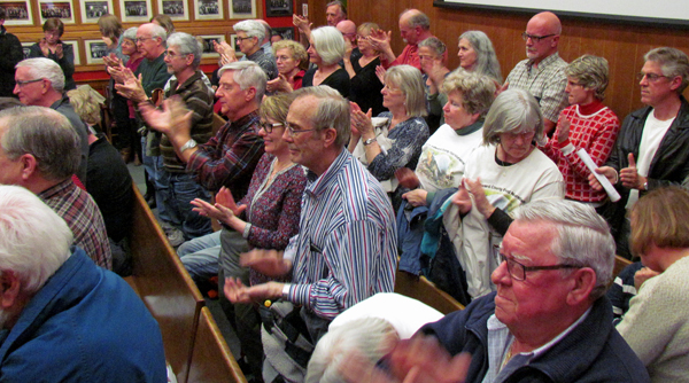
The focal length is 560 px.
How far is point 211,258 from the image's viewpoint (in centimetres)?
345

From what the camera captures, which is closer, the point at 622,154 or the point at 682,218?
the point at 682,218

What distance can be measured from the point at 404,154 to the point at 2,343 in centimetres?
235

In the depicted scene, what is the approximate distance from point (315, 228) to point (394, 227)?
0.94 ft

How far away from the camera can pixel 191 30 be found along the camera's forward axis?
8938mm

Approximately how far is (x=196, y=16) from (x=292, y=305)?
25.9ft

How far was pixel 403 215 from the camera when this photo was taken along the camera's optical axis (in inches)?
121

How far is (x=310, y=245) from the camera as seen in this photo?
2084mm

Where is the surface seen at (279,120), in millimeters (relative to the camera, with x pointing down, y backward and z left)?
(-331, -2631, 304)

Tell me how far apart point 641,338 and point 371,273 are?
836 millimetres

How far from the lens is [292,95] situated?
2.58m

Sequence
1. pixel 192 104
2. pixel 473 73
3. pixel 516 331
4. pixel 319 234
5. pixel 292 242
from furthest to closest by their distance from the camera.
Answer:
pixel 192 104
pixel 473 73
pixel 292 242
pixel 319 234
pixel 516 331

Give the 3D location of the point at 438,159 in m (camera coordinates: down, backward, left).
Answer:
(-0.17, -3.03, -0.51)

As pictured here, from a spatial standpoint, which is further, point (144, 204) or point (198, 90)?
point (198, 90)

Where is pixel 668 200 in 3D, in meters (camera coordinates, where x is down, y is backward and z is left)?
(0.03, -1.86, -1.08)

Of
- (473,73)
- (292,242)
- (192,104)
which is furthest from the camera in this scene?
(192,104)

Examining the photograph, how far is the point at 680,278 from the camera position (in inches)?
64.2

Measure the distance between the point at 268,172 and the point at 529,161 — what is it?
1.25 metres

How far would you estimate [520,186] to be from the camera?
2549 millimetres

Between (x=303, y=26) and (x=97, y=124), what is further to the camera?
(x=303, y=26)

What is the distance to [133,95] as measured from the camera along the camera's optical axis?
430cm

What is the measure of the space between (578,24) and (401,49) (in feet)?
9.76

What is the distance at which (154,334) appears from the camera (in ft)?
5.53
